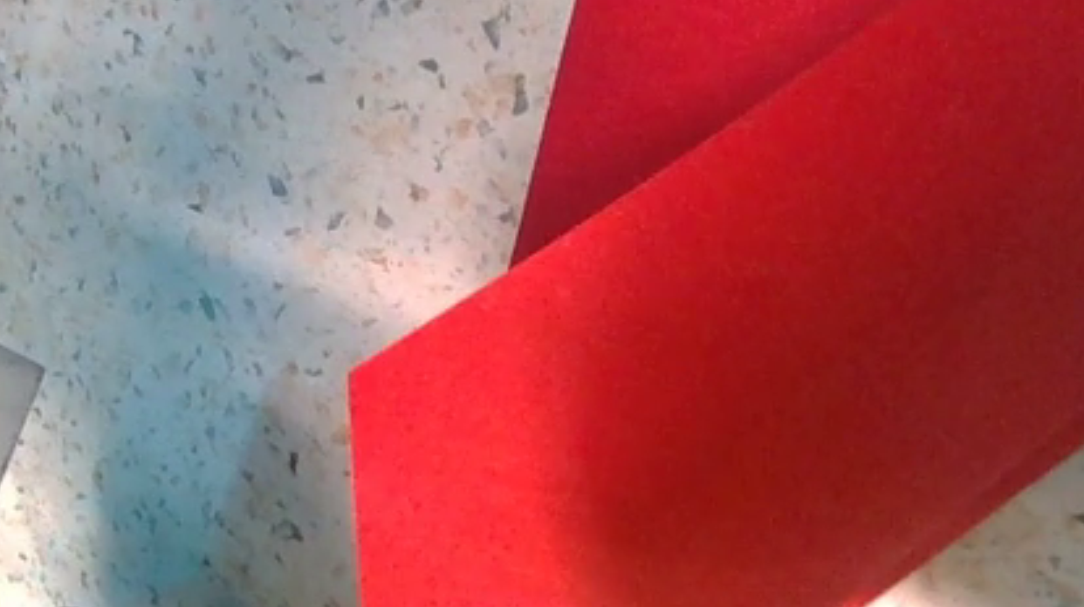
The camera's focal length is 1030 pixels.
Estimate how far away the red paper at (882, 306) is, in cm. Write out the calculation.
Physical span ≈ 4.0 cm
Edge pixels: (749, 115), (1010, 491)
Span in pixels = √((1010 - 749)² + (491 - 115)²) = 458 px
Distance from the camera = focal length · physical span / span in pixels = 1030 · 4.0 / 458 = 9.0 cm
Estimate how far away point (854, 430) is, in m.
0.091
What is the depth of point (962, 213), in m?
0.083
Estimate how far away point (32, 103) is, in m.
0.192
